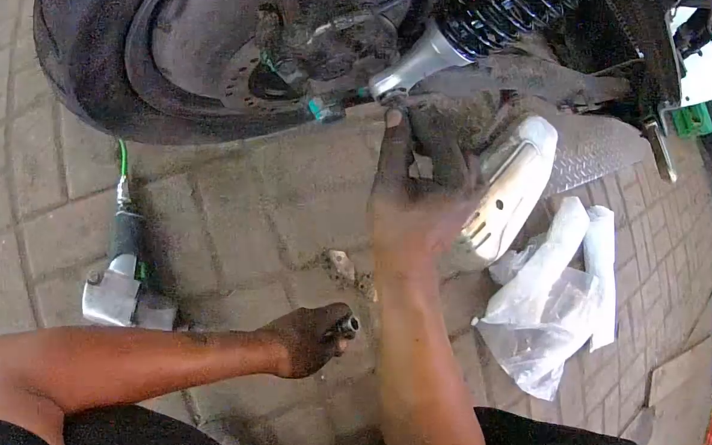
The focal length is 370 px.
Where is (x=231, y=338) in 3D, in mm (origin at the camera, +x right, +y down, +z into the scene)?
(-117, 109, 325)

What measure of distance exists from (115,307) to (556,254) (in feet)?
2.614

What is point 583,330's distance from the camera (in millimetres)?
640

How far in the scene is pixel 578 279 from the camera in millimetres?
638

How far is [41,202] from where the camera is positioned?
0.446 metres

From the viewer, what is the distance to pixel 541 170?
2.504ft

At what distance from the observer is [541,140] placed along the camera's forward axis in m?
0.786

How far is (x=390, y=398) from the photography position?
304 mm

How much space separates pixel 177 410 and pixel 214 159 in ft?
1.356

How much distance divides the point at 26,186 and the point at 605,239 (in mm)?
1263

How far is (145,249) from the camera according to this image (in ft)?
1.614

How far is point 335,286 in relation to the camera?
60.1 centimetres

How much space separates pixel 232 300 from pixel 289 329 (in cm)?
20.5

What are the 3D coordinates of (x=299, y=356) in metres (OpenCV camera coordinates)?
(-0.057, 0.139, 0.364)

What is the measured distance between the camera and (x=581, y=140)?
0.930 m

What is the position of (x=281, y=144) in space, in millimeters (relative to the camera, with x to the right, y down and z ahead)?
(-127, -138, 628)
